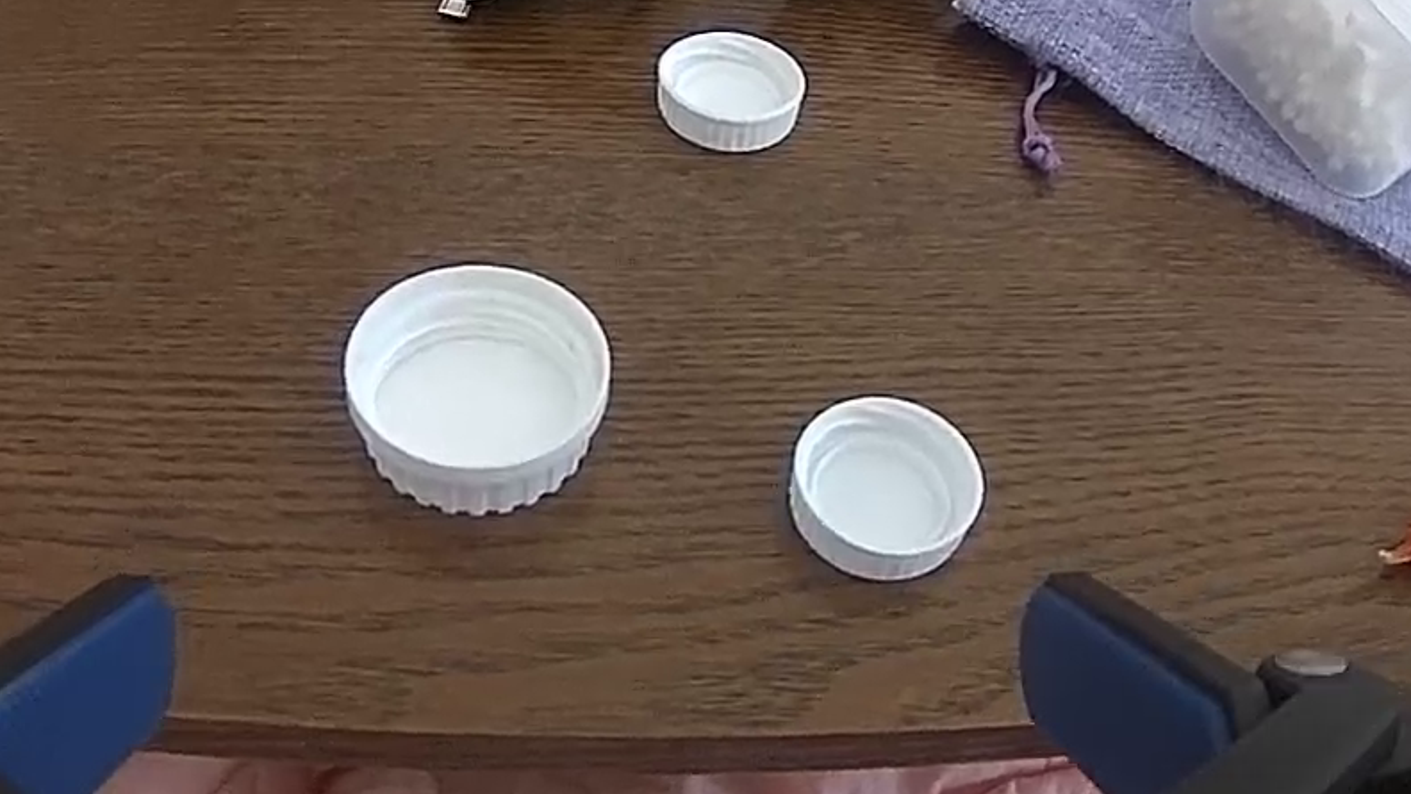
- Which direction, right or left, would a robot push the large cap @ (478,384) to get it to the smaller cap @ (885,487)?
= right
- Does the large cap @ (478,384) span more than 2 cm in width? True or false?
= true
